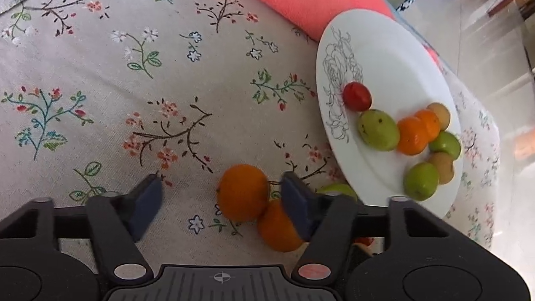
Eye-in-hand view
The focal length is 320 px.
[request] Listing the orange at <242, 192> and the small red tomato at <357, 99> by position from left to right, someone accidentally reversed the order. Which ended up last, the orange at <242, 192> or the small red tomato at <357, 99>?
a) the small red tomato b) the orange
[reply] b
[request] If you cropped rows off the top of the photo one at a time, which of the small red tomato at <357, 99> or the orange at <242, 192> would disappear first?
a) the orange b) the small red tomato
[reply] b
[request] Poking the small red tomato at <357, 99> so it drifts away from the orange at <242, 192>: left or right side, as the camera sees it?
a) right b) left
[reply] b
